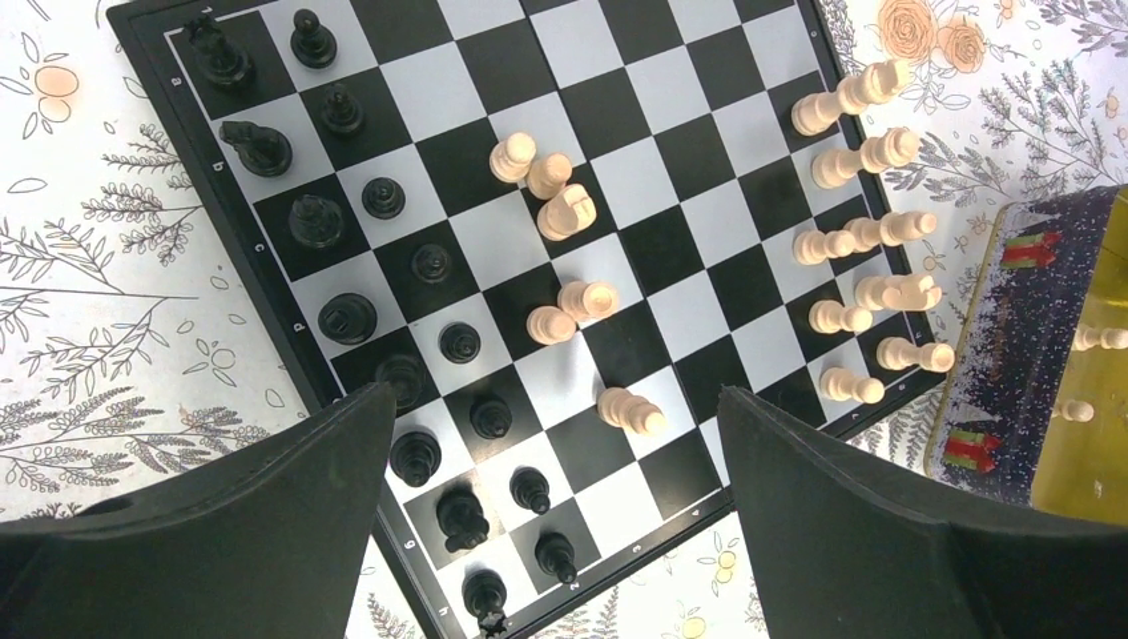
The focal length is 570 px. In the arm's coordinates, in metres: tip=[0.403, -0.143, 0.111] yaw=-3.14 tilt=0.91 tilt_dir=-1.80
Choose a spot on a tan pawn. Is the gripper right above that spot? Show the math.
Tan pawn: at (550, 172)
Spot straight below the gripper: (499, 371)
Error right in the image ≈ 0.013 m
Error up in the image ≈ 0.075 m
Image right, in the arm's axes = (cos(yaw), sin(yaw)) = (cos(-3.14), sin(-3.14)) = (-1.000, -0.002)
Image up, in the arm's axes = (-sin(yaw), cos(yaw)) = (0.002, -1.000)
Move = error right * image right + error up * image up = 0.013 * (-1.000, -0.002) + 0.075 * (0.002, -1.000) = (-0.013, -0.075) m
Goal = tip + move = (0.403, -0.143) + (-0.013, -0.075) = (0.390, -0.218) m
Distance to move = sqrt((-0.013)^2 + (-0.075)^2) = 0.076 m
Lined up (within 0.02 m)? 0.076 >= 0.02, so no
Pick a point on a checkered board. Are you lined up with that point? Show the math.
Checkered board: at (648, 85)
Spot straight below the gripper: (499, 371)
Error right in the image ≈ 0.064 m
Error up in the image ≈ 0.123 m
Image right, in the arm's axes = (cos(yaw), sin(yaw)) = (cos(-3.14), sin(-3.14)) = (-1.000, -0.002)
Image up, in the arm's axes = (-sin(yaw), cos(yaw)) = (0.002, -1.000)
Move = error right * image right + error up * image up = 0.064 * (-1.000, -0.002) + 0.123 * (0.002, -1.000) = (-0.064, -0.123) m
Goal = tip + move = (0.403, -0.143) + (-0.064, -0.123) = (0.339, -0.266) m
Distance to move = sqrt((-0.064)^2 + (-0.123)^2) = 0.139 m
Lined up (within 0.02 m)? 0.139 >= 0.02, so no
